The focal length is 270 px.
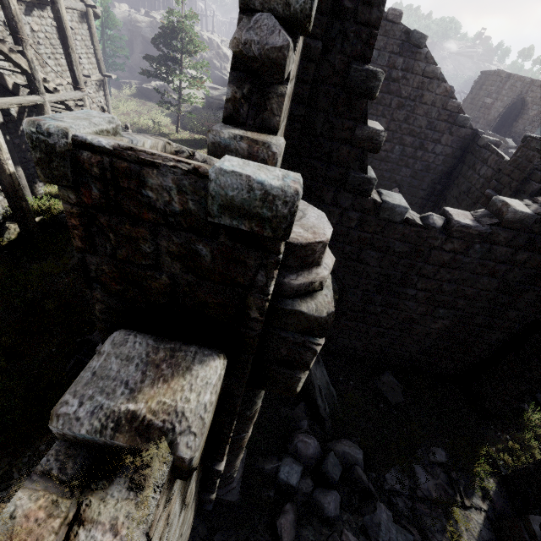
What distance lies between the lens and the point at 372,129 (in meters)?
5.70

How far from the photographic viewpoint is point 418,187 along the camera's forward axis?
1519cm

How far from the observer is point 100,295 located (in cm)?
194

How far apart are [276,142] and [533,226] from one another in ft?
23.8

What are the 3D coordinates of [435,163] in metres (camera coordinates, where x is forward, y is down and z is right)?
(14.36, -5.68, 8.77)

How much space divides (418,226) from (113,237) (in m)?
7.06

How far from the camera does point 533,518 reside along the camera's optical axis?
6598mm

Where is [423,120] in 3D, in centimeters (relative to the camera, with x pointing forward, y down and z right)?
(1326, -735, 748)

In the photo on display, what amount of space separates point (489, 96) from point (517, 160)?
2276 centimetres

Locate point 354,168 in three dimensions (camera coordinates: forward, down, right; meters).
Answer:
(6.21, -2.34, 1.93)

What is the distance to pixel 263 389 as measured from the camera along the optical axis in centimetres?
267

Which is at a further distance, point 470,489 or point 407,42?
point 407,42

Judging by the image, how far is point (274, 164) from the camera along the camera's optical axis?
279 cm

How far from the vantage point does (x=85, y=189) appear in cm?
146

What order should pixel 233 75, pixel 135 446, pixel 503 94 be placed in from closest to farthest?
1. pixel 135 446
2. pixel 233 75
3. pixel 503 94

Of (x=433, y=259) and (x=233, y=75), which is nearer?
(x=233, y=75)

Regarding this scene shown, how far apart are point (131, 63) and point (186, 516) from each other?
41.6 m

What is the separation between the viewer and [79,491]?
130cm

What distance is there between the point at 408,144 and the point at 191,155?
49.3 feet

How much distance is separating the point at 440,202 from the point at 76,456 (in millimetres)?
17593

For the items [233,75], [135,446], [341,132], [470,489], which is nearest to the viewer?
[135,446]

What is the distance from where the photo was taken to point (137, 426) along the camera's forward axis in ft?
4.53

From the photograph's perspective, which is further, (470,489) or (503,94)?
(503,94)
